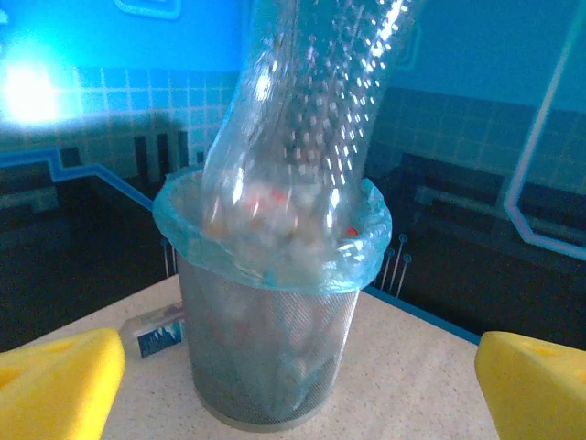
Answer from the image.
depth of the surface at 387,105: 660 millimeters
greater camera distance (the surface at 300,336, the surface at 11,154): the surface at 11,154
deeper of the surface at 232,405 and the surface at 426,298: the surface at 426,298
the surface at 486,239-the surface at 99,376 closer to camera: the surface at 99,376
